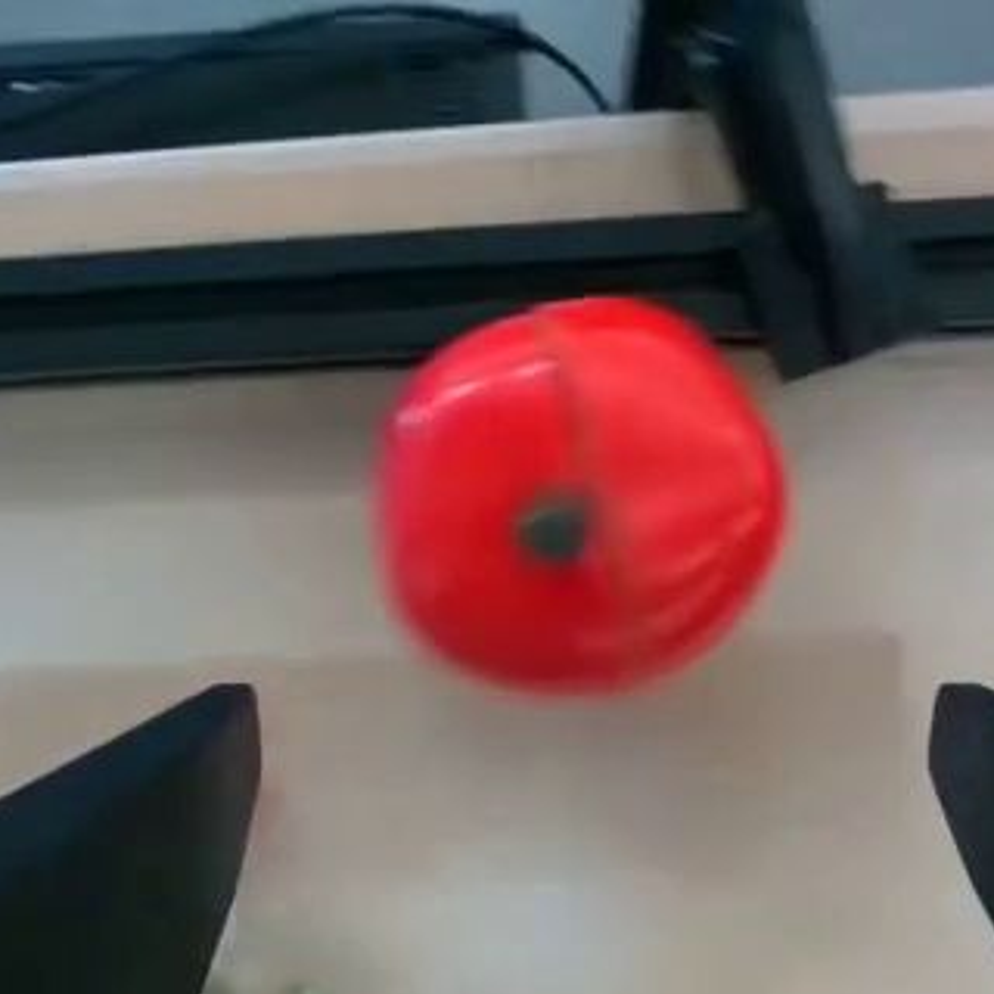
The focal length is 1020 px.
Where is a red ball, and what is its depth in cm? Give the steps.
Location: (579, 492)
Edge pixels: (377, 495), (784, 495)
Size in pixels = 784 - 377 = 407 px
Physical size ≈ 5.5 cm
Depth = focal length × physical size / size in pixels = 1020 × 5.5 / 407 = 13.8 cm
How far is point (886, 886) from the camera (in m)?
0.182
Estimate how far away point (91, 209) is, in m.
0.185
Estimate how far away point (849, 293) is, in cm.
15.0
